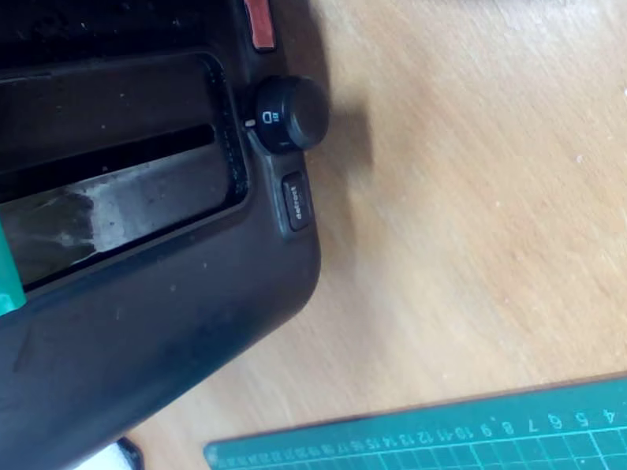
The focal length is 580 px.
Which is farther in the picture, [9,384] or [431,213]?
[431,213]

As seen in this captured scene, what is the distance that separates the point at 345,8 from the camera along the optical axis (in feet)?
1.05

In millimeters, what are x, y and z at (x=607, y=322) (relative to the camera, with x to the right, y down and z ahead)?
(144, 43, 285)

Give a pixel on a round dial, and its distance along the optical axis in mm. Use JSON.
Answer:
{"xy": [289, 113], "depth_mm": 282}

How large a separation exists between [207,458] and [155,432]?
0.07 m

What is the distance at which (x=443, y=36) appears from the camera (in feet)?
0.97

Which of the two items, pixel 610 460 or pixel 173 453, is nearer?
pixel 610 460

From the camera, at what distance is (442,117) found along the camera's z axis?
1.005 ft

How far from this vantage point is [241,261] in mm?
283

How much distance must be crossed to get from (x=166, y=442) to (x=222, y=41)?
0.42 meters

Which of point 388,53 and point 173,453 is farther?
point 173,453

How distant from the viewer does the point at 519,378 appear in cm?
32.2

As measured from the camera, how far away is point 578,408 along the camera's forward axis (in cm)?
30.4

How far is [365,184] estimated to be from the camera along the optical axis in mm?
346

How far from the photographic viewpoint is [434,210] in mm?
324

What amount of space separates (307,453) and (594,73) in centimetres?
32.9

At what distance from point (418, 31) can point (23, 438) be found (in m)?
0.25

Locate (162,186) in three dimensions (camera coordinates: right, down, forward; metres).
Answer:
(-0.063, -0.020, 0.248)
